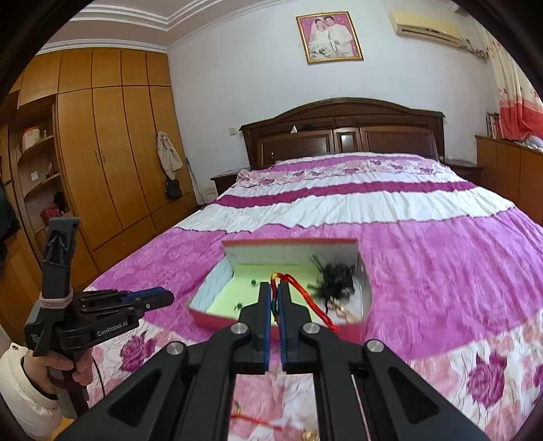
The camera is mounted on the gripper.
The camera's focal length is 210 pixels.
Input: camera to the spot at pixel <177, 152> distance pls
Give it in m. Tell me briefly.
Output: The camera is 2.10 m from the spot at pixel <177, 152>.
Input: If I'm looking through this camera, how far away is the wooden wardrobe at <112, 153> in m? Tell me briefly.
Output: Maybe 1.41 m.
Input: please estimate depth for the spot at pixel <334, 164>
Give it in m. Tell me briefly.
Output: Its depth is about 1.36 m.
